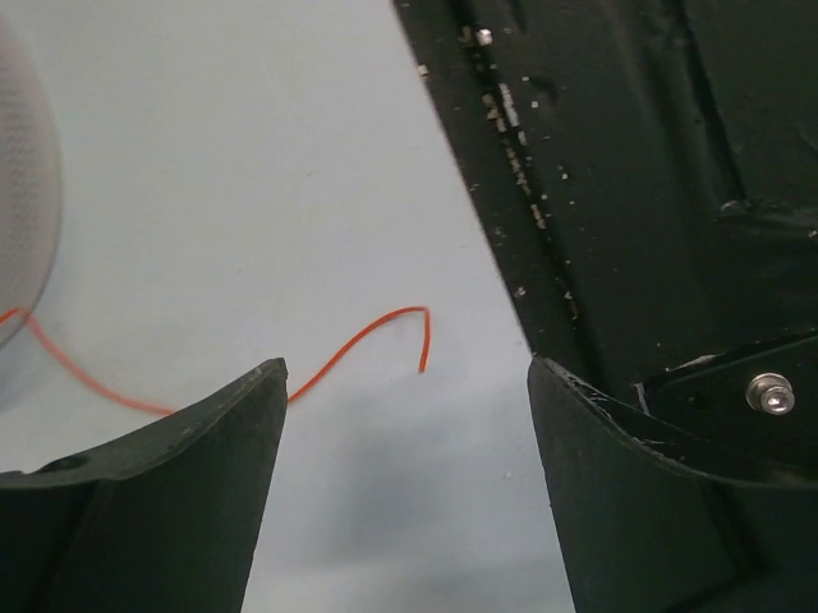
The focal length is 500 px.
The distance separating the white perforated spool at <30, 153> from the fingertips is 0.197 m.
